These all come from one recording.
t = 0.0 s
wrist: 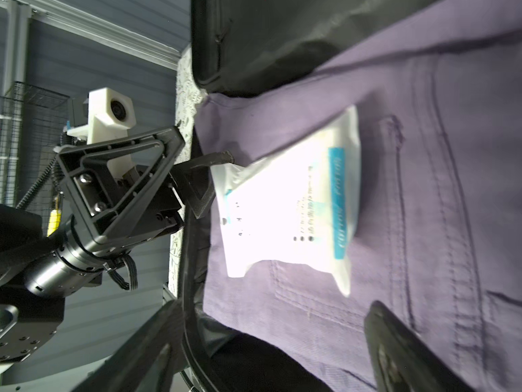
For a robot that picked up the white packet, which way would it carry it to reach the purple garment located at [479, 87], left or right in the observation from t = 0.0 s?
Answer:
Right
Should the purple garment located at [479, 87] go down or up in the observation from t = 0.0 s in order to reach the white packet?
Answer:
Down
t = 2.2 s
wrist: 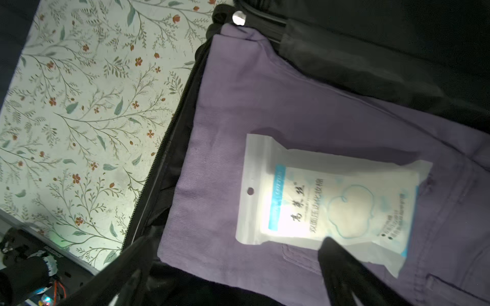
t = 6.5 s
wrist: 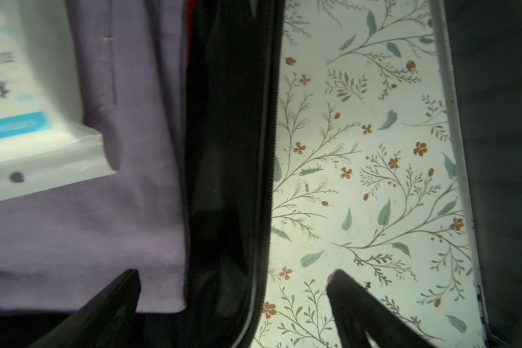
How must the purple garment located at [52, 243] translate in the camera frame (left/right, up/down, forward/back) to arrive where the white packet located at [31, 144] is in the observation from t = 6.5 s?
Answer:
Left 0 millimetres / up 60 millimetres / back 13 millimetres
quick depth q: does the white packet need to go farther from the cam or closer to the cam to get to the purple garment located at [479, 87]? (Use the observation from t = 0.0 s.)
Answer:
Closer
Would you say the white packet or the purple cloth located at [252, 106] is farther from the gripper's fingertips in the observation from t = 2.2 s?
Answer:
The purple cloth
